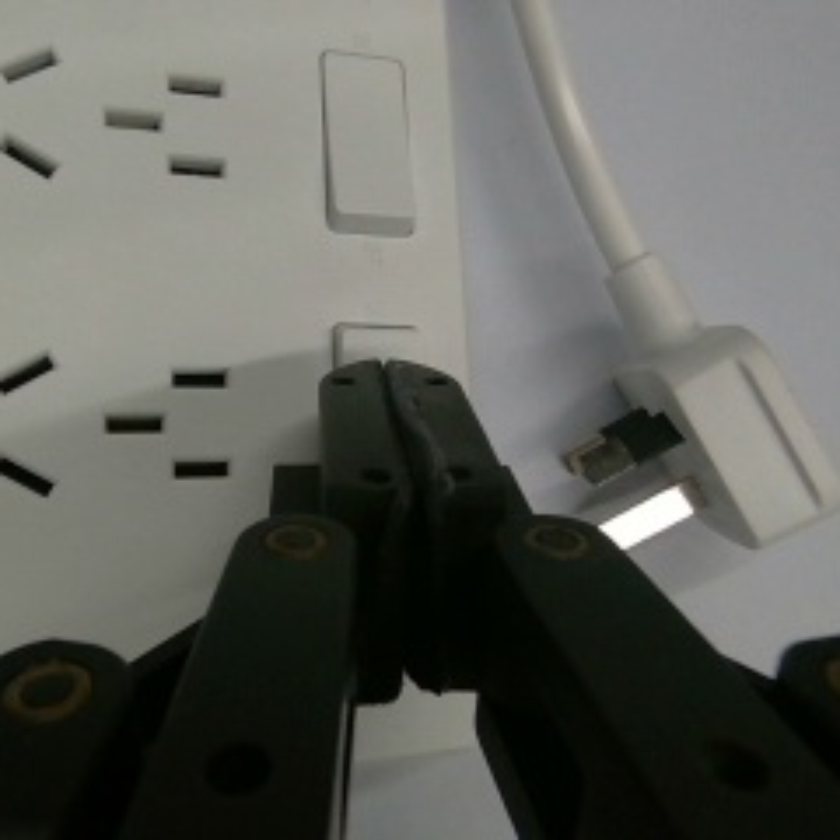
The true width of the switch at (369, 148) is 0.5 inches.
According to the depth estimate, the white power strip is 4.3 inches from the camera.
